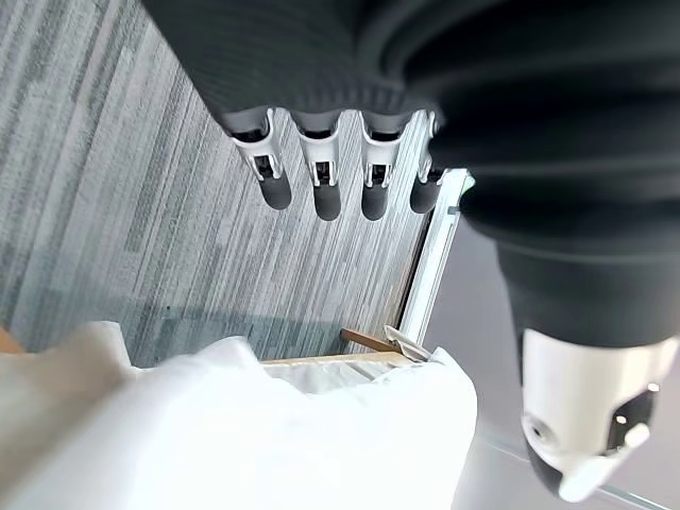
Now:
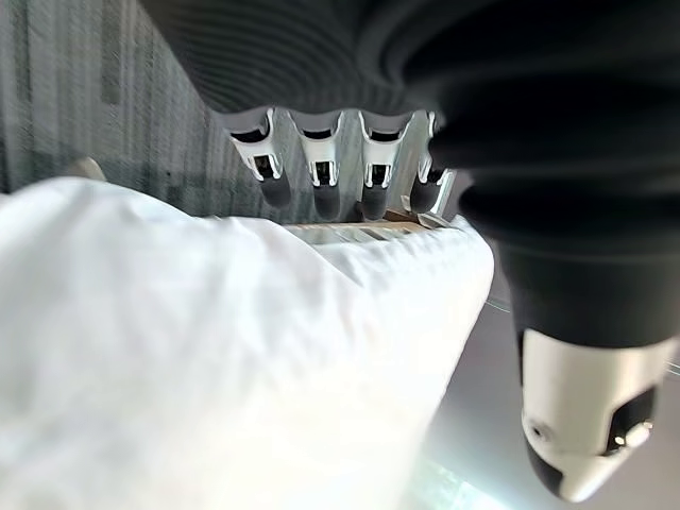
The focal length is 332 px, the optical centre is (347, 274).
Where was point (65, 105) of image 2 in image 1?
[90, 252]
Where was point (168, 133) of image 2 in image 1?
[176, 274]
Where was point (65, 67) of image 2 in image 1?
[99, 222]
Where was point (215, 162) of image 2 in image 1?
[214, 297]
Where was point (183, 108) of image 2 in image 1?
[194, 254]
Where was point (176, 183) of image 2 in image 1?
[174, 316]
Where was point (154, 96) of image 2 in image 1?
[171, 244]
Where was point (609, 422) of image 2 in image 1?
on the gripper
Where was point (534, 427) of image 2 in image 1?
on the gripper
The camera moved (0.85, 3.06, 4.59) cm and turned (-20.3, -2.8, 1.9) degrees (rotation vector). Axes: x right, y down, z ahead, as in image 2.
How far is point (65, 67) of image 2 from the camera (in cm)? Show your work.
Match in image 1: (99, 222)
Lens distortion: small
Corrected for the turn = (99, 222) rotated by (20.3, 2.8, -1.9) degrees = (91, 103)
Parallax in y = 103 − 67 = 36 px
Pixels from centre = 103 − 274 = -171 px
Depth = (focal length × move down − pixels from centre × move ahead) / parallax = (332 × 3.06 − (-171) × 4.59) / 36 = (1015.92 − (-784.89)) / 36 = 1800.81 / 36 = 50.0 cm
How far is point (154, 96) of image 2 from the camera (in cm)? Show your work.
Match in image 1: (171, 244)
Lens distortion: small
Corrected for the turn = (171, 244) rotated by (20.3, 2.8, -1.9) degrees = (172, 125)
Parallax in y = 125 − 96 = 29 px
Pixels from centre = 125 − 274 = -149 px
Depth = (focal length × move down − pixels from centre × move ahead) / parallax = (332 × 3.06 − (-149) × 4.59) / 29 = (1015.92 − (-683.91)) / 29 = 1699.83 / 29 = 58.6 cm
